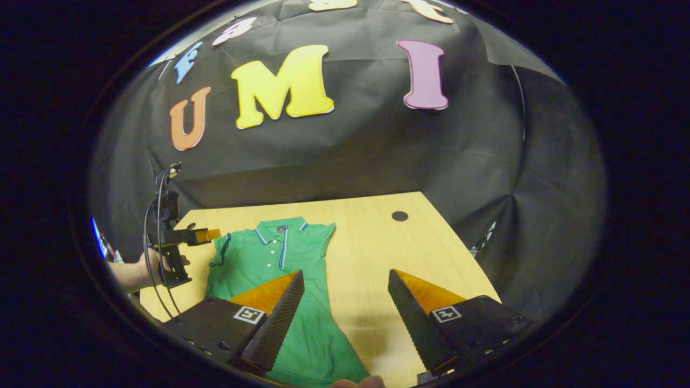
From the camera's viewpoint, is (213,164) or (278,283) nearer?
(278,283)

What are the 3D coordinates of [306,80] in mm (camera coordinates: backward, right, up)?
(-406, -122, 413)

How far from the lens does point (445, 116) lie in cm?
45.1

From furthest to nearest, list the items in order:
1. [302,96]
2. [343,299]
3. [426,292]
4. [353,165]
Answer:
[353,165], [302,96], [343,299], [426,292]

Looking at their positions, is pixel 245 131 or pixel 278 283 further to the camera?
pixel 245 131

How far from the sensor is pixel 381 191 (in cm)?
64.6

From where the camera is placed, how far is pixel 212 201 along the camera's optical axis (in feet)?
2.059

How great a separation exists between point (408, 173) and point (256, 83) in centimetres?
66.1

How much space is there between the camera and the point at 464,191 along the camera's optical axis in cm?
55.9

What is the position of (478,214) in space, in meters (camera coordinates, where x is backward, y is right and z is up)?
(-0.572, 0.560, -0.079)

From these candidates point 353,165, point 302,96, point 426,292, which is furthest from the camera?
point 353,165

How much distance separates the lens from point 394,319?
0.811 ft

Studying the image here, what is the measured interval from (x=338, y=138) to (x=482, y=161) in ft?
1.776

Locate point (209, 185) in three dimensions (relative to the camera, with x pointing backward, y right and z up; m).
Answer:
(-0.579, -0.594, 0.063)

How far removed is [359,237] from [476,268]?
1.117 ft

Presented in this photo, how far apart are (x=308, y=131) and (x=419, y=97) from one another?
0.378 m

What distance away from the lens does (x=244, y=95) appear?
1.354 feet

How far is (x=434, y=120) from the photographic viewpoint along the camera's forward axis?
1.529 feet

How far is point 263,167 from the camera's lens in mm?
556

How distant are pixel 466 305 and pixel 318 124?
1.832ft

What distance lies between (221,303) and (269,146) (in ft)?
1.825

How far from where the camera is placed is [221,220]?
56.8 centimetres

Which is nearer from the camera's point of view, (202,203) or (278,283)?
(278,283)
